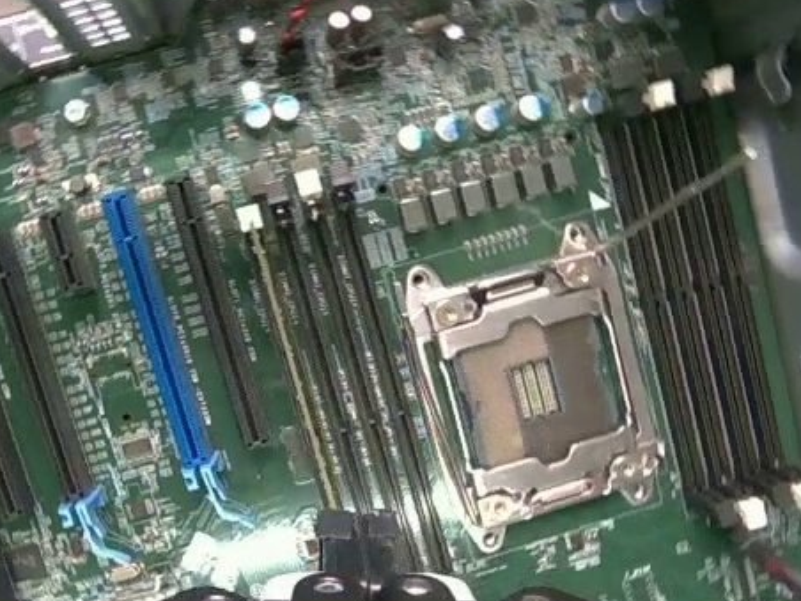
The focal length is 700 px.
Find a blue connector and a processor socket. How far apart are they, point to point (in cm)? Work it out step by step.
Blue connector: pixel (201, 465), depth ≈ 22.4 cm
Processor socket: pixel (534, 396), depth ≈ 23.9 cm
Gap across the image ≈ 11.3 cm
Depth gap = 23.9 - 22.4 = 1.5 cm
Total distance = sqrt(gap across the image^2 + depth gap^2) = sqrt(11.3^2 + 1.5^2) = 11.4 cm
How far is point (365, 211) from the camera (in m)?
0.233
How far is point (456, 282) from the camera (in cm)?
23.6
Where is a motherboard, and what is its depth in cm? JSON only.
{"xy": [185, 296], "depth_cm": 23.1}
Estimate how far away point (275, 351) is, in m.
0.234
